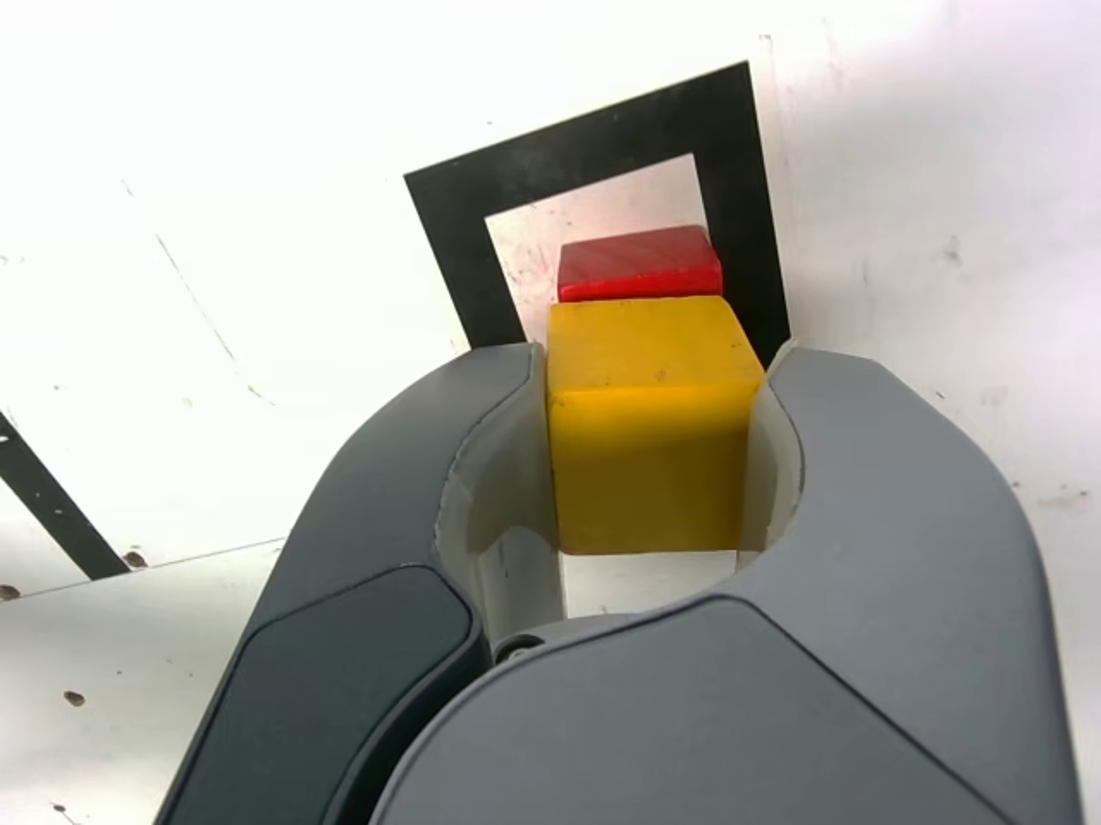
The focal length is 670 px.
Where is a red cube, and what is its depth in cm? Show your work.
Position in the image: (640, 263)
Edge pixels: (560, 267), (718, 259)
Span in pixels = sqrt((718 - 560)^2 + (267 - 259)^2) = 158 px
Physical span: about 3.9 cm
Depth = focal length * physical span / span in pixels = 670 * 3.9 / 158 = 16.5 cm
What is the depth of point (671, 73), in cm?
17.5
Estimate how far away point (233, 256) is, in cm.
20.4
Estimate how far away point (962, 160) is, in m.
0.18
